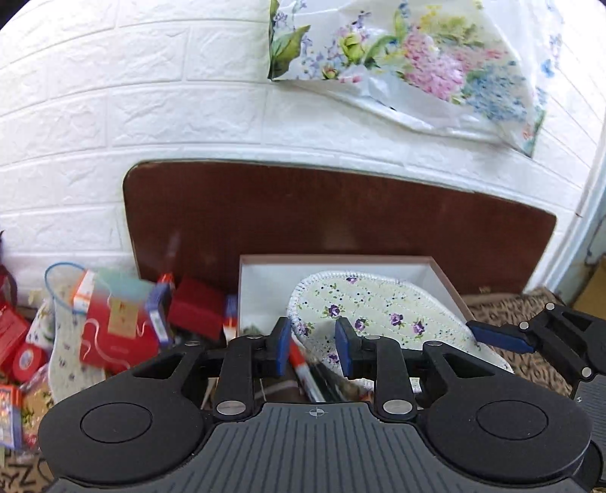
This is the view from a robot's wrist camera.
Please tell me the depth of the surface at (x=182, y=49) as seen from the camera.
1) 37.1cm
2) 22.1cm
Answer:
2
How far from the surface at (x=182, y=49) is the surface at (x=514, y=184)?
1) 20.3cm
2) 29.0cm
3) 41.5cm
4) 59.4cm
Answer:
4
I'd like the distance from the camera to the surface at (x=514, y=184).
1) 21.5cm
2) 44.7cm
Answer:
2
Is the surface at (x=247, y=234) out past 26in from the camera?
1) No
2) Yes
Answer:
1
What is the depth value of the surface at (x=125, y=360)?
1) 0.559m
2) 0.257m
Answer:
2
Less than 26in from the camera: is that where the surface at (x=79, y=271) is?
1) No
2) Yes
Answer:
2
